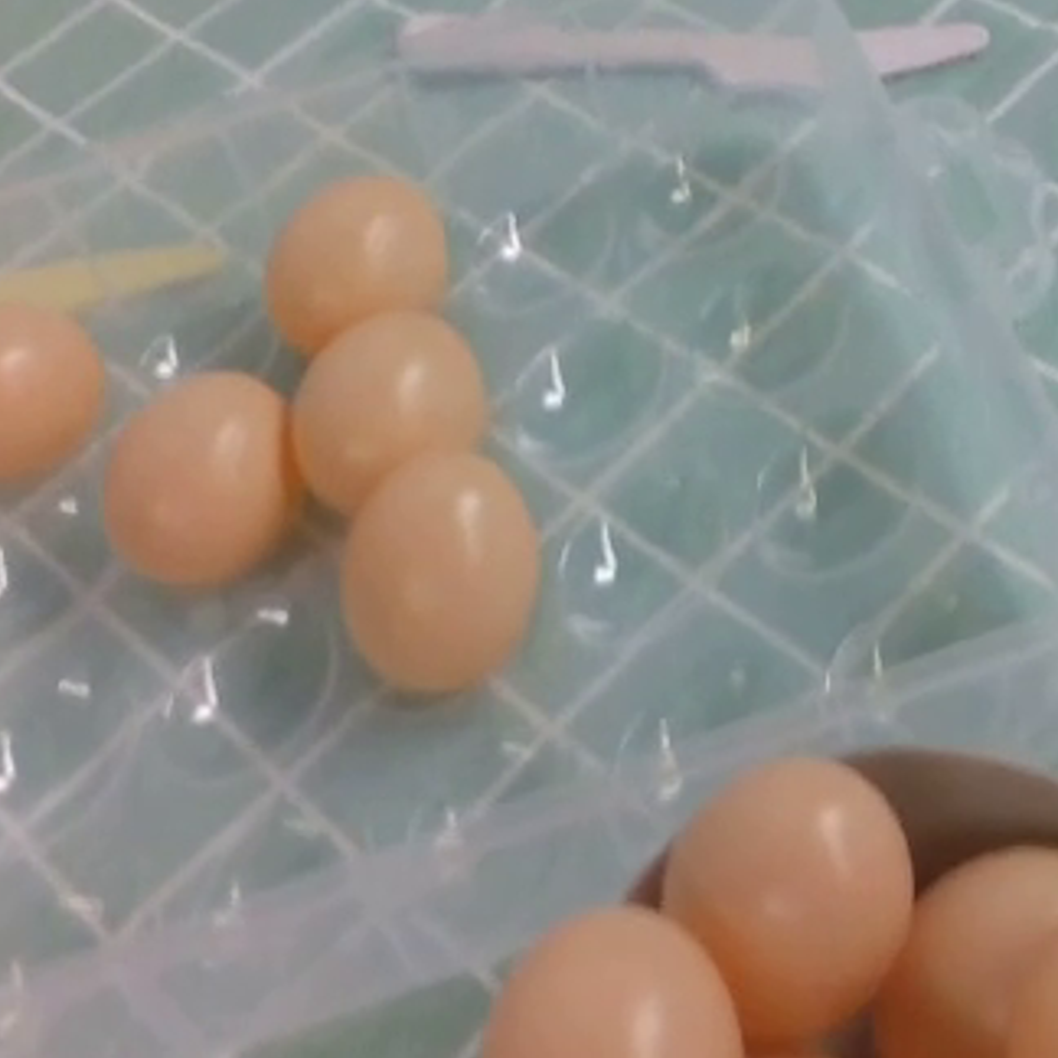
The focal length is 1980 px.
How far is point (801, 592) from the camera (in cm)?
43.8
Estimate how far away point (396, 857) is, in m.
0.348
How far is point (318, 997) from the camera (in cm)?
38.3
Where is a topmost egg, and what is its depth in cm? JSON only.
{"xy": [360, 249], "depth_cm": 47.5}
